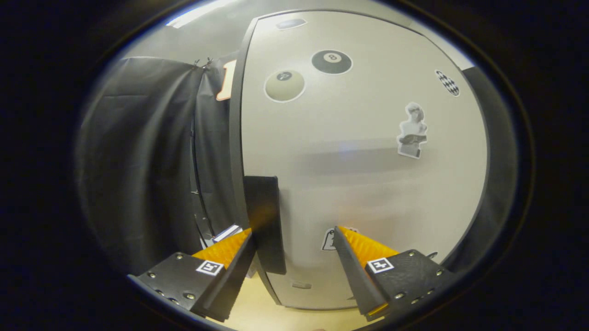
The scene depth at pixel 344,249 is 0.11 m.
From the viewpoint of this photo, pixel 371,217 is 0.13 m away.
Looking at pixel 355,271 and pixel 301,116, the camera sits closer to pixel 355,271.
